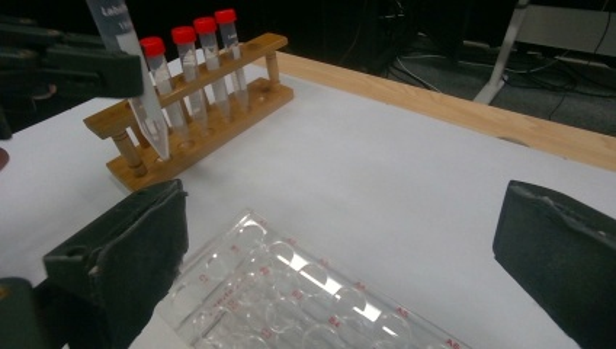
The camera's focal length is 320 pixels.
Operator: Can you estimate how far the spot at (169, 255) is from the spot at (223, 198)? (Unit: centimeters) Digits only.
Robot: 24.4
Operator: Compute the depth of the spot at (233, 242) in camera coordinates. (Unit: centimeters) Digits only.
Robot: 19.3
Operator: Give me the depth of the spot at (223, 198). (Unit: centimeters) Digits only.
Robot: 31.7
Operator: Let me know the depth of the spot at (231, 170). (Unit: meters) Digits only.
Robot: 0.346
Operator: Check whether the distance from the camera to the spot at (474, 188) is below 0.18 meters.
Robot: no
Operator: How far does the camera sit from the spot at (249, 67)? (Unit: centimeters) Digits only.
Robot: 53.4
